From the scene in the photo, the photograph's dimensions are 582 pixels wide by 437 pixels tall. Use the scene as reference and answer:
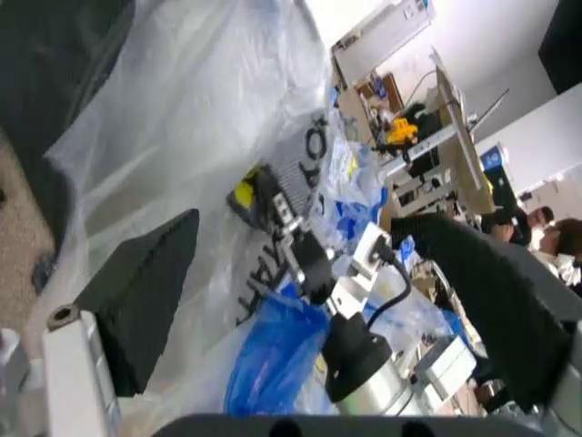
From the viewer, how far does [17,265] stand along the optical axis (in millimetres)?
426

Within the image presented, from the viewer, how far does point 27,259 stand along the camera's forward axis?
17.23 inches
